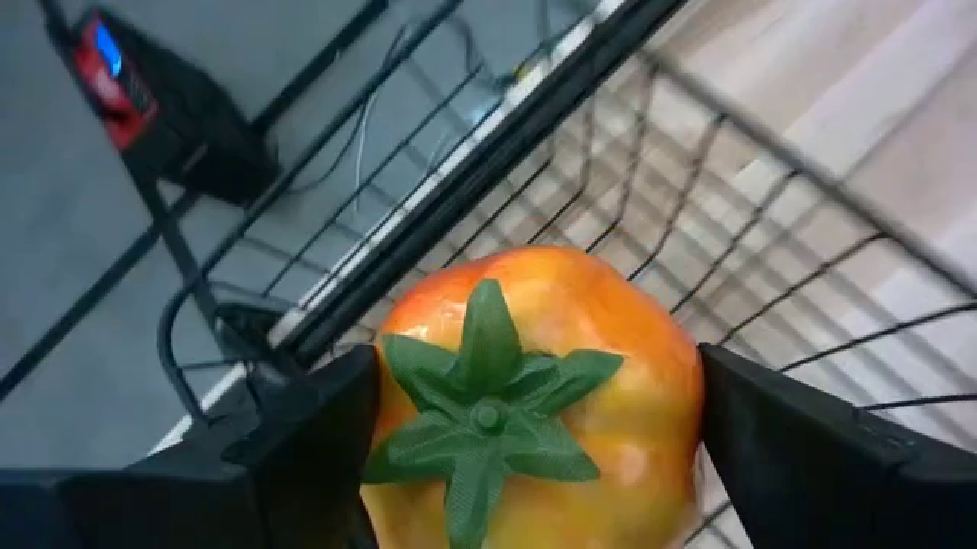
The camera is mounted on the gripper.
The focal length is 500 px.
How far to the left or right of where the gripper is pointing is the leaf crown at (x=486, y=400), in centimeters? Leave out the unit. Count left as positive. 1.1
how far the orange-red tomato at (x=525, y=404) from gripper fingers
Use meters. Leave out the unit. 0.022
